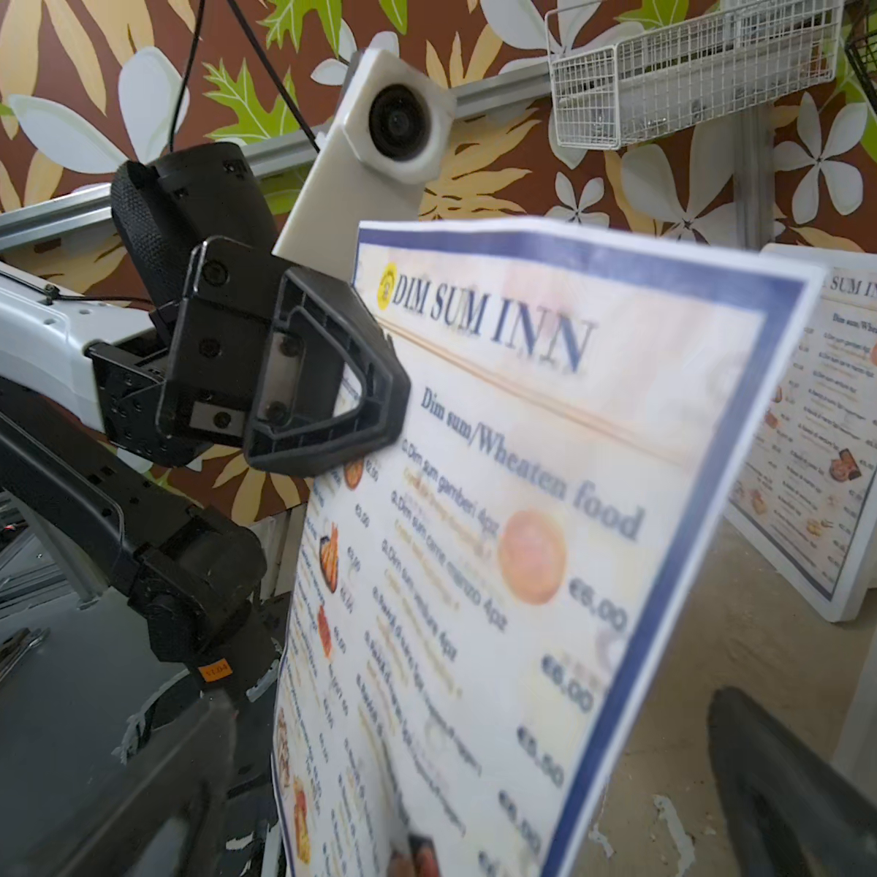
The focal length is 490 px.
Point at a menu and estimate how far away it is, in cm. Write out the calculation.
Location: (824, 430)
Endpoints: (780, 549), (875, 273)
Apparent span = √((875 - 780)² + (549 - 273)²) = 292 px
Actual span ≈ 19.1 cm
Distance = focal length × actual span / apparent span = 490 × 19.1 / 292 = 32.1 cm
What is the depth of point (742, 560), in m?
0.409
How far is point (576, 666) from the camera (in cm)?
6.8
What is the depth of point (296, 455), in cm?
15.2
